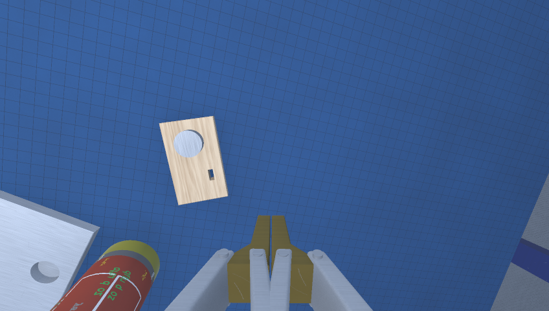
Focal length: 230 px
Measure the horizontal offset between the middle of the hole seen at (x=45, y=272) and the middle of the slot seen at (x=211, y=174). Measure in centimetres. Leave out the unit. 15.9
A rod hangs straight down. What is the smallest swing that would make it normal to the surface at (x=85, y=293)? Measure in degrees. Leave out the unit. 90
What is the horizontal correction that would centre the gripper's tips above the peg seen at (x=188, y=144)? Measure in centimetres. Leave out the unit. 7.3
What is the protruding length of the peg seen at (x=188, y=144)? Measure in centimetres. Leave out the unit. 1.0
